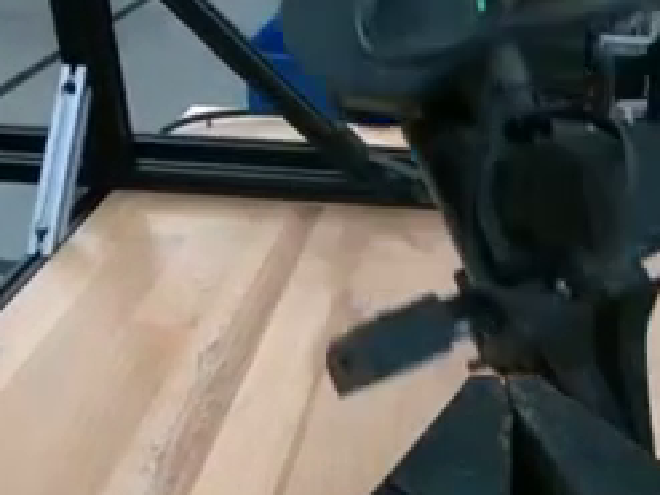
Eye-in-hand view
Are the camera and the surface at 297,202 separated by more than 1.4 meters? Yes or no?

No

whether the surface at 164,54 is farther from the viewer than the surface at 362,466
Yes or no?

Yes

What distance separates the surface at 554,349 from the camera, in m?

0.299

